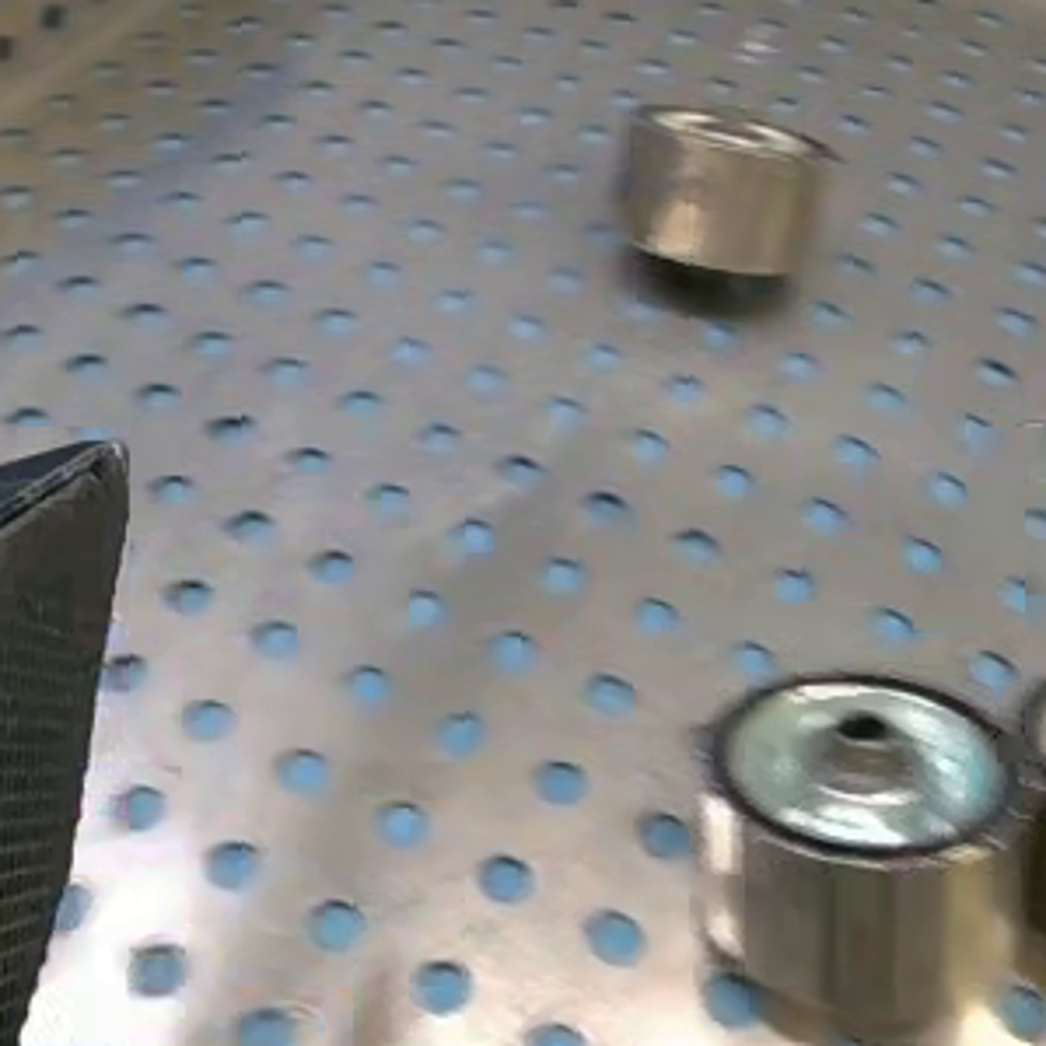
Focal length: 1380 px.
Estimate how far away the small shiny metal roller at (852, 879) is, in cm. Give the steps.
Physical size ≈ 3.7 cm
Endpoints: (834, 1018), (880, 678)
Apparent size = √((880 - 834)² + (1018 - 678)²) = 343 px
Depth = focal length · physical size / apparent size = 1380 · 3.7 / 343 = 14.9 cm
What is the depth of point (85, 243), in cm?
25.3
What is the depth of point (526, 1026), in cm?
15.6
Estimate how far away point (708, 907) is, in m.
0.16
